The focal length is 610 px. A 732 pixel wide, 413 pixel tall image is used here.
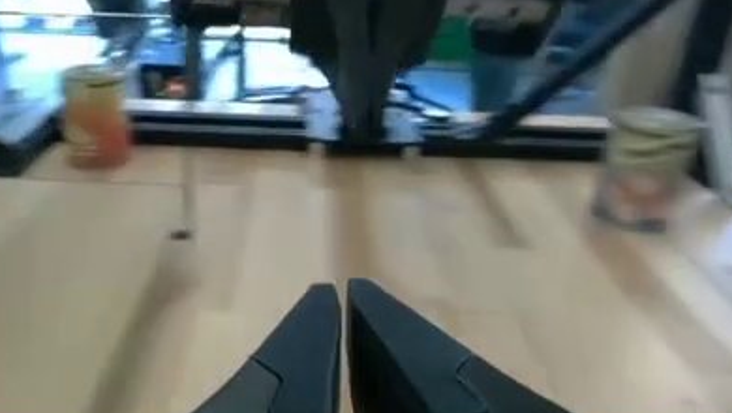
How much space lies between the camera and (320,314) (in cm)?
9.0

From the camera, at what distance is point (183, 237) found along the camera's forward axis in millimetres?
493

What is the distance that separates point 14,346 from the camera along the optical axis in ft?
0.947

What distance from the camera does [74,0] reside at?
10.515ft

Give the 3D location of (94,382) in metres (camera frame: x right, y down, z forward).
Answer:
(-0.130, 0.084, 0.276)

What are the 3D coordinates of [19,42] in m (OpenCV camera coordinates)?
(-1.984, -0.945, 3.227)

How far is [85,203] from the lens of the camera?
436 mm

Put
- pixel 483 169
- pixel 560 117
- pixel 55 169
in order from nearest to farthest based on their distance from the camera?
pixel 55 169, pixel 483 169, pixel 560 117

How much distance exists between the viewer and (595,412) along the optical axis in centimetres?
36.2

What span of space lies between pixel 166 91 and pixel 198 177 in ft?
6.508

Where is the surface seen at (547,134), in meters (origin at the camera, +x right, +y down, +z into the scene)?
(0.212, -0.087, 0.759)

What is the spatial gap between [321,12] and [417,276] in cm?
25.7

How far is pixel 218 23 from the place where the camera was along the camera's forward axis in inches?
11.34

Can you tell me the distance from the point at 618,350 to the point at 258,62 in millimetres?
2612

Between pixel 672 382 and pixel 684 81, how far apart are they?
0.431 m

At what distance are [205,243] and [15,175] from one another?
0.774ft

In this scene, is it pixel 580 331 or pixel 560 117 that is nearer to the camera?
pixel 580 331

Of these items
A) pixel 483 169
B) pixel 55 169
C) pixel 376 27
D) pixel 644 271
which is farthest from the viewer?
pixel 483 169

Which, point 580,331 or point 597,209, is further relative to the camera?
point 597,209

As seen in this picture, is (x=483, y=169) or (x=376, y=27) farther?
(x=483, y=169)

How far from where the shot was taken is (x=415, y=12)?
25.9cm

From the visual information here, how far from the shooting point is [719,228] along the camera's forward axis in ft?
1.991

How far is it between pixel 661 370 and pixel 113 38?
345.7cm
